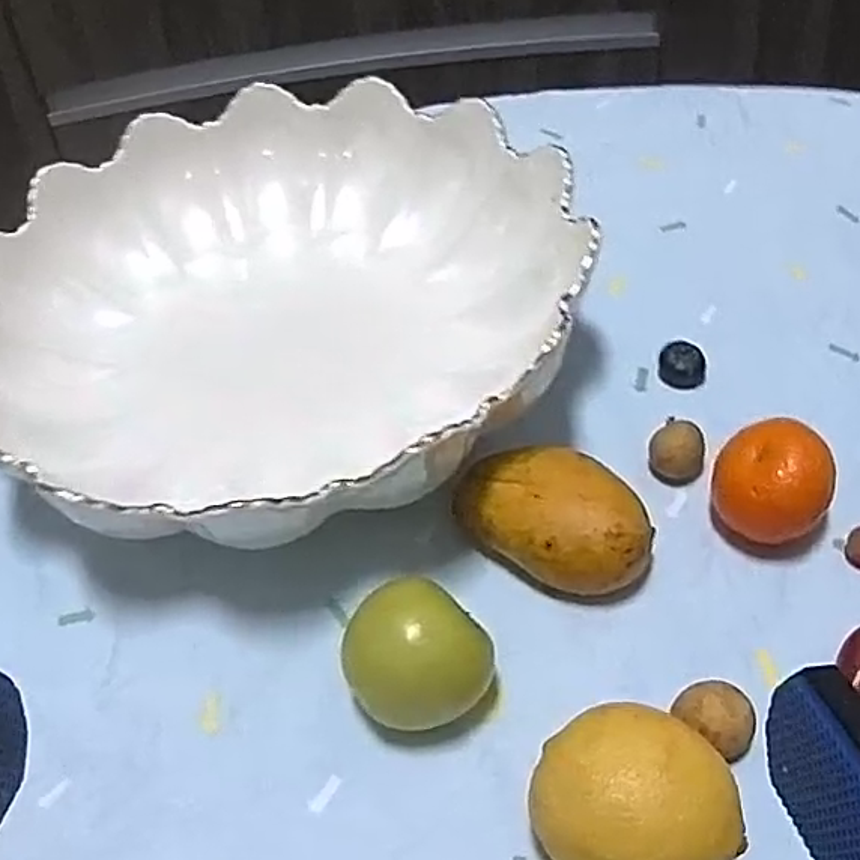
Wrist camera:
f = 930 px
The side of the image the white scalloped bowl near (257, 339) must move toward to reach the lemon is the right.
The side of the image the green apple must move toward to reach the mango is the right.
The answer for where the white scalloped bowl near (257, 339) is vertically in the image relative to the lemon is up.
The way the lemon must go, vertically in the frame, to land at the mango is up.
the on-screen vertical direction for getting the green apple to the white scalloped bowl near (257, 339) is up
